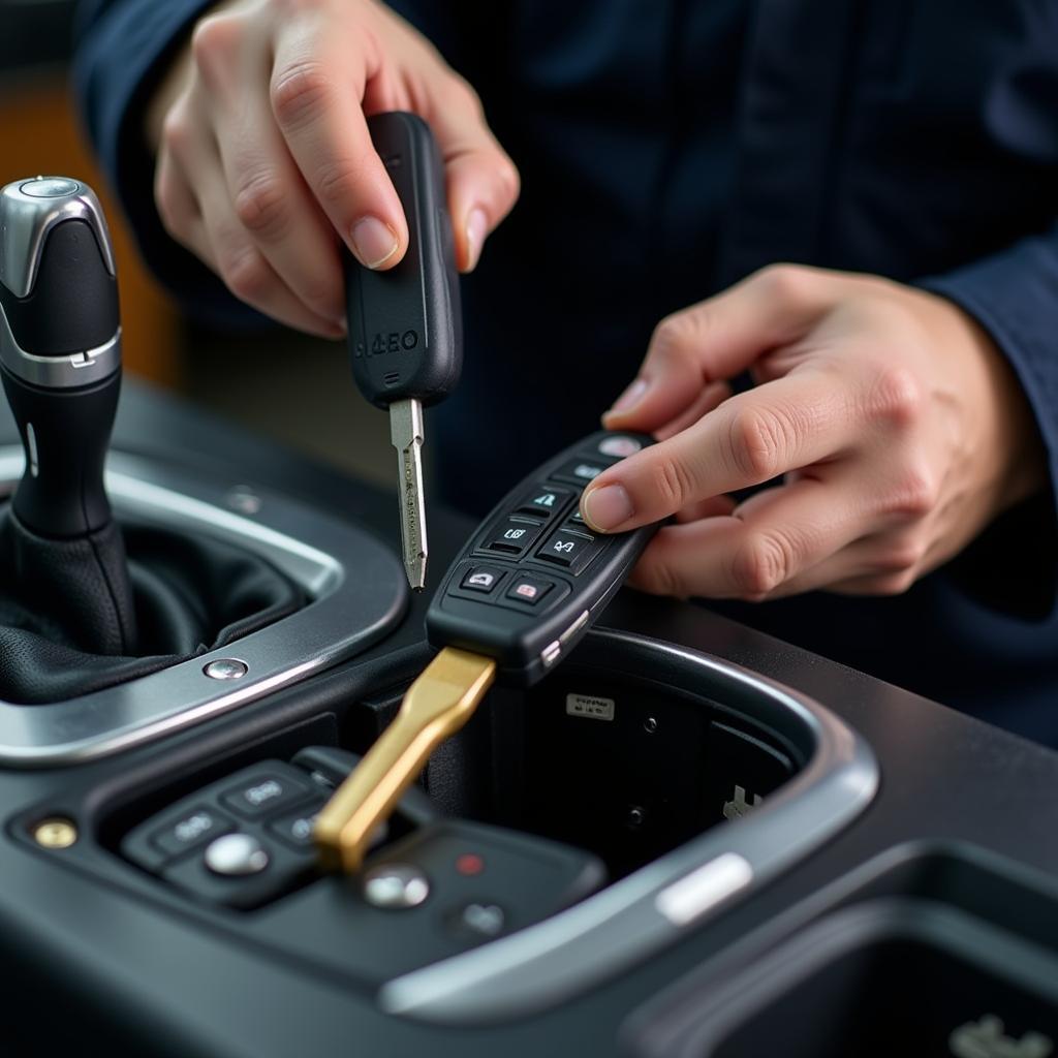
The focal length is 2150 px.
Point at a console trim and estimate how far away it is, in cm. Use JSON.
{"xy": [653, 887], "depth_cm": 45.5}
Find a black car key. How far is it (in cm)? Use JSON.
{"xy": [408, 318], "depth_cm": 57.7}
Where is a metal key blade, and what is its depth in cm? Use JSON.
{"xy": [400, 754], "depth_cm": 48.3}
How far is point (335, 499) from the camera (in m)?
0.664
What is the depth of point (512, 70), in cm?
80.4
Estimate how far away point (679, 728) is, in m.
0.549
